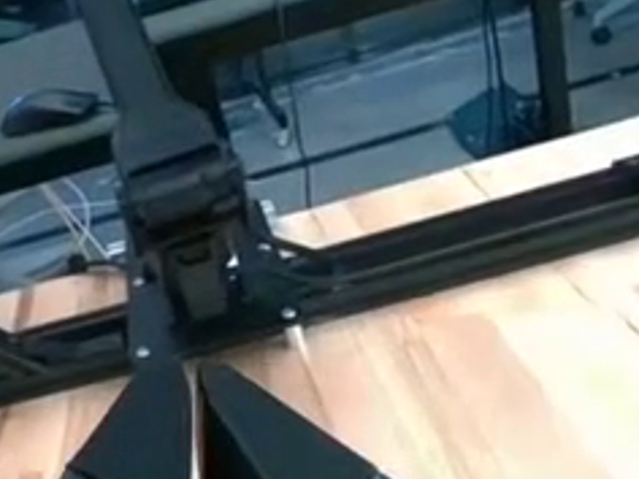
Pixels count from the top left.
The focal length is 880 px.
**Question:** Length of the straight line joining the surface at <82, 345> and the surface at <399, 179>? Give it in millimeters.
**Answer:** I get 2204 millimeters.

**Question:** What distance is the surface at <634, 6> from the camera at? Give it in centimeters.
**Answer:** It's 356.2 centimeters away.

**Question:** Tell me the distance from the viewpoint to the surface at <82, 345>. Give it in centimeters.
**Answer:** 63.7 centimeters.

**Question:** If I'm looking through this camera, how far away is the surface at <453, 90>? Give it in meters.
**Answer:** Around 3.324 meters.

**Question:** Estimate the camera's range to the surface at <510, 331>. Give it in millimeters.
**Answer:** It's roughly 602 millimeters from the lens.

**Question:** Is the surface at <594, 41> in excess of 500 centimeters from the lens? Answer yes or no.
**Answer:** No.

